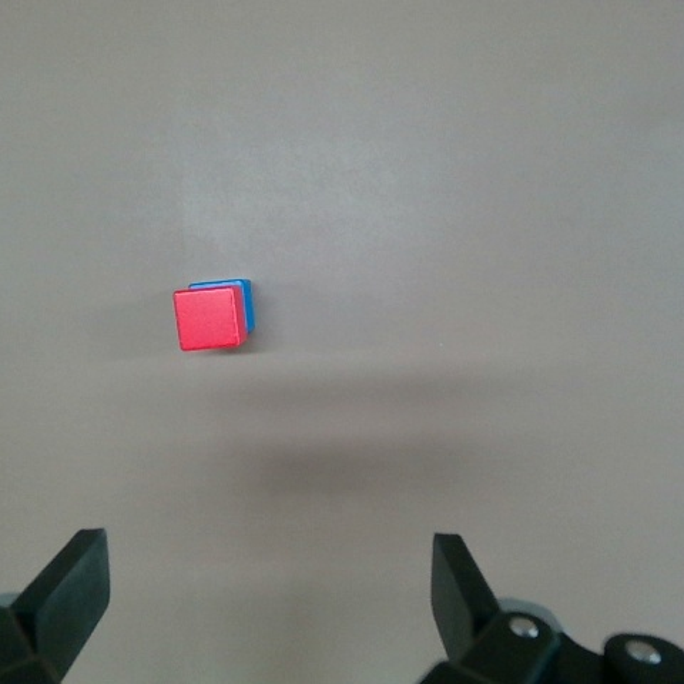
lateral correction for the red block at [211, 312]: left
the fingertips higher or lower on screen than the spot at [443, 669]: higher
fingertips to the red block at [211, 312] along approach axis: 29cm
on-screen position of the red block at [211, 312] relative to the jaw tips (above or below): above
